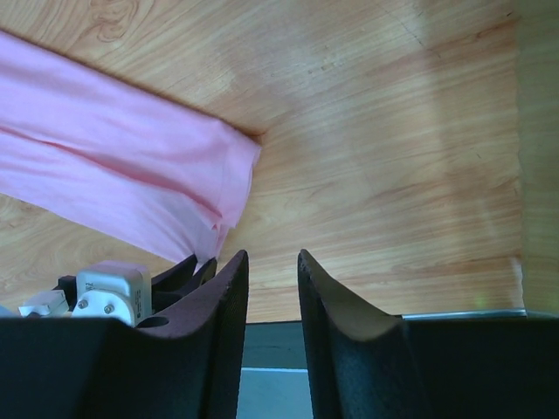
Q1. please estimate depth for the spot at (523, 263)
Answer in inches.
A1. 11 in

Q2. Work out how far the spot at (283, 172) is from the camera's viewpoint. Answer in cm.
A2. 28 cm

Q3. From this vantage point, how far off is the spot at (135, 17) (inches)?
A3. 9 in

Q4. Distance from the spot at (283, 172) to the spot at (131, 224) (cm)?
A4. 20 cm

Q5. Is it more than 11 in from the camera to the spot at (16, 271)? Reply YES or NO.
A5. YES

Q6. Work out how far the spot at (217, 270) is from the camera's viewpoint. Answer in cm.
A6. 39 cm

